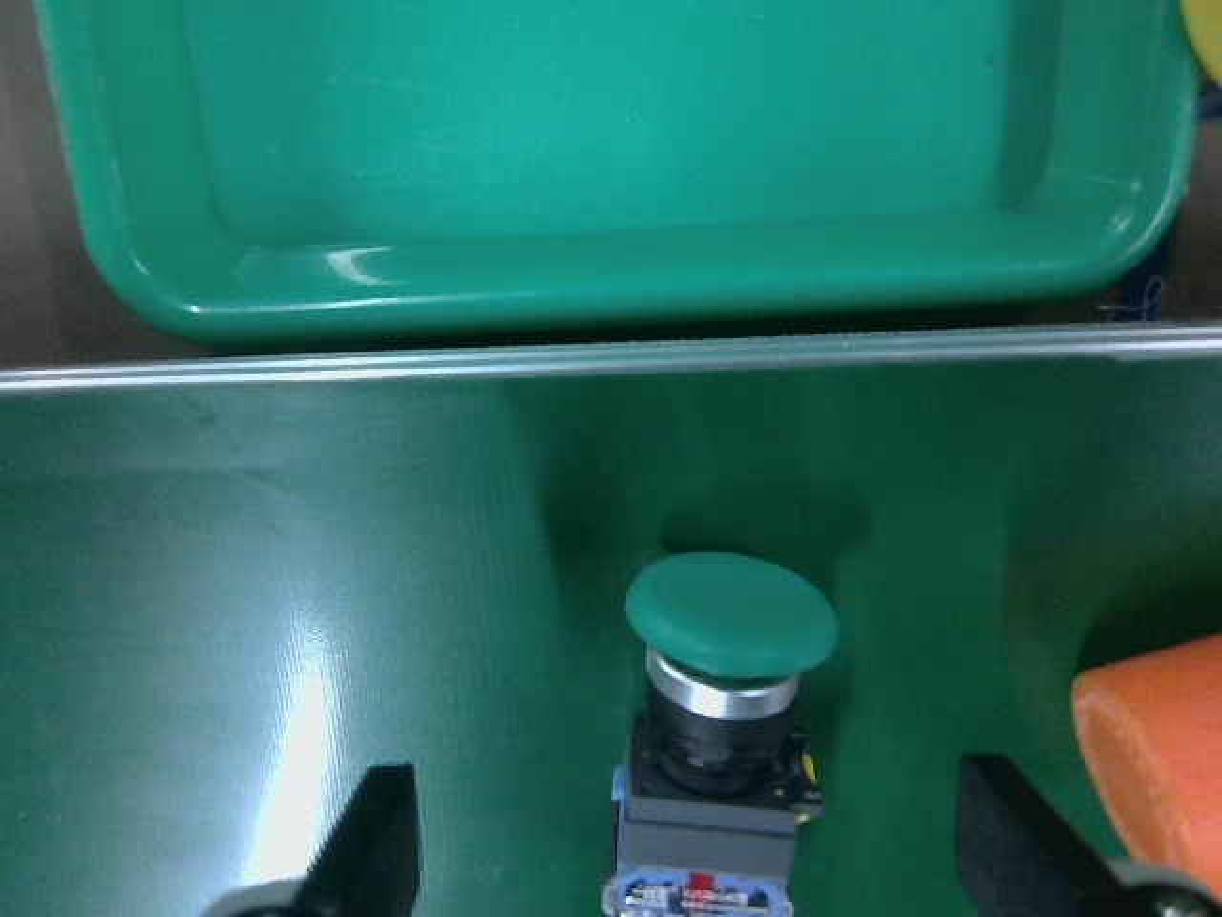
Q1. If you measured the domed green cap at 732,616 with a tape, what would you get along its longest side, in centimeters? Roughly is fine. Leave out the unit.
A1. 4

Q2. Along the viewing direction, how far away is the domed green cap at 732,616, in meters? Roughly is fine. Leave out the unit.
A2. 0.16

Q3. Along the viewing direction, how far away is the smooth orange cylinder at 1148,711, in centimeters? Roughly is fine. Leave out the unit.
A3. 16

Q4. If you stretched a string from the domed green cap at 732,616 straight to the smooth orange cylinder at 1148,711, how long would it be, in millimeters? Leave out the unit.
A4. 75

